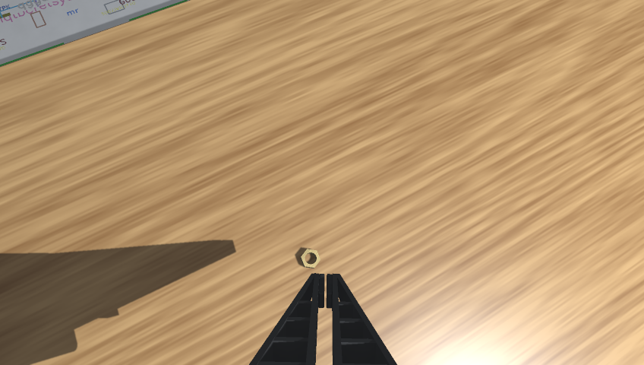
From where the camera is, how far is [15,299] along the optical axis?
0.222m

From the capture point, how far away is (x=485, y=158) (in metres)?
0.282

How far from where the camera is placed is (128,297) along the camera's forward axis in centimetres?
23.0

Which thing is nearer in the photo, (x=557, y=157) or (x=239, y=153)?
(x=239, y=153)

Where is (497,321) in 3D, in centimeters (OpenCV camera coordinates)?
(10.1, 8.0, 25.4)

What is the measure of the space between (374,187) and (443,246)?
0.054m

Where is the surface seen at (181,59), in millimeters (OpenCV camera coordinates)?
(-86, -76, 271)

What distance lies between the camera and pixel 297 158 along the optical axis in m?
0.264

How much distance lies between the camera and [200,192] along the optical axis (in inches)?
9.85

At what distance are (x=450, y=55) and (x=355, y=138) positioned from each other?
9.4cm

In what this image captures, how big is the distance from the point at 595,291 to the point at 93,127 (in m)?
0.314

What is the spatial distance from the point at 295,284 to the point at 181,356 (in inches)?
2.70

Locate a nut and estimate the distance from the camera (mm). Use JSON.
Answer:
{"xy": [314, 254], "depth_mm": 245}

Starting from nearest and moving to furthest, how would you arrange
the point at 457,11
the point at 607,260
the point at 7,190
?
the point at 7,190 → the point at 607,260 → the point at 457,11

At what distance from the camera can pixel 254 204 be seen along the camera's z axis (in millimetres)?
253

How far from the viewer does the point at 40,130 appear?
0.247 metres

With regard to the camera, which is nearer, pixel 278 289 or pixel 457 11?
pixel 278 289

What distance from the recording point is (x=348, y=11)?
29.9 cm
